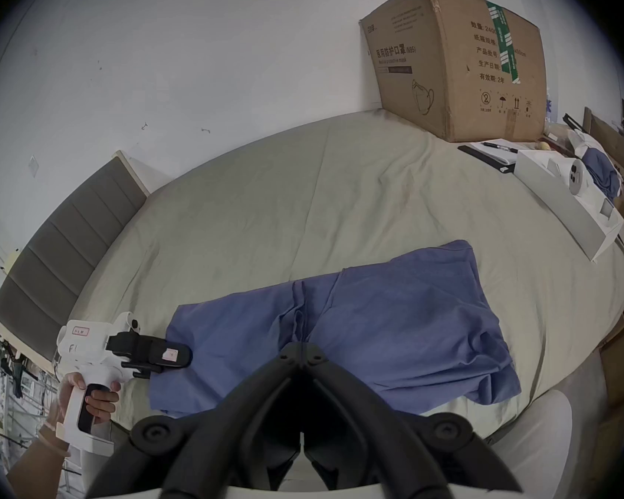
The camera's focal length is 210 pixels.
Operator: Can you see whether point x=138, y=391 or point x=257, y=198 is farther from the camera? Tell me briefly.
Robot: Point x=257, y=198 is farther.
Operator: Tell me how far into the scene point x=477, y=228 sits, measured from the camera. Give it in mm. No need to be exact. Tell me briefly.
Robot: Depth: 264 mm.
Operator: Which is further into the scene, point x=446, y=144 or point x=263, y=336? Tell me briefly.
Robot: Point x=446, y=144, by depth.
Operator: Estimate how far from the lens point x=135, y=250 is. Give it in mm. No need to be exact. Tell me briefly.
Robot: Roughly 532 mm.
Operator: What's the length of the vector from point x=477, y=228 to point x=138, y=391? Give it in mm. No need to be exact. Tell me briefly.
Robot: Just about 589 mm.
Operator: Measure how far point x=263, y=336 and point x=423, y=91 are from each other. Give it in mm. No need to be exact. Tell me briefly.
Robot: Close to 790 mm.
